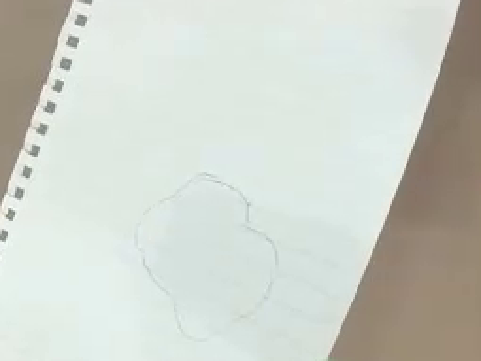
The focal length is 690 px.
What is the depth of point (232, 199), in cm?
21.0
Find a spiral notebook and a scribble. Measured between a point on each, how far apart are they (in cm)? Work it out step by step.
Spiral notebook: pixel (231, 112), depth: about 21.4 cm
Scribble: pixel (200, 248), depth: about 21.2 cm
Gap in the image plane: about 4.4 cm
Depth gap = 21.4 - 21.2 = 0.2 cm
Distance = sqrt(gap in the image plane^2 + depth gap^2) = sqrt(4.4^2 + 0.2^2) = 4.4 cm
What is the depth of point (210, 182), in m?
0.214
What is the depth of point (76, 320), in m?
0.225
